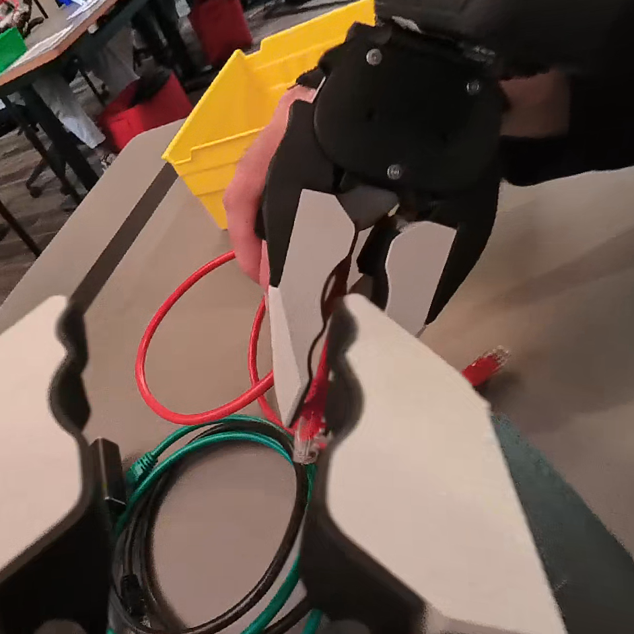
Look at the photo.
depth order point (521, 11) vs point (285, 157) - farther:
Point (285, 157).
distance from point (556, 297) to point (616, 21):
24.5 centimetres.
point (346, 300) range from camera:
12.4 centimetres.
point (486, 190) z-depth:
23.8 centimetres.
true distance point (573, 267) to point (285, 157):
24.2 centimetres.
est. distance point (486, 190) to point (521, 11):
9.9 centimetres.
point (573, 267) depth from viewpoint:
38.6 centimetres.
